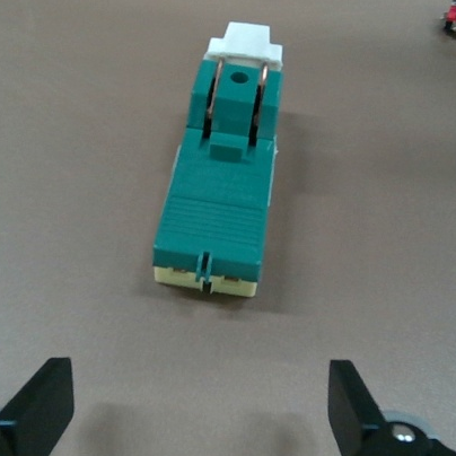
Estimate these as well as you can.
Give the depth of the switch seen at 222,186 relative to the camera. 0.188 m.
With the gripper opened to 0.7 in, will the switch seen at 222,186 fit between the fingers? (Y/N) N
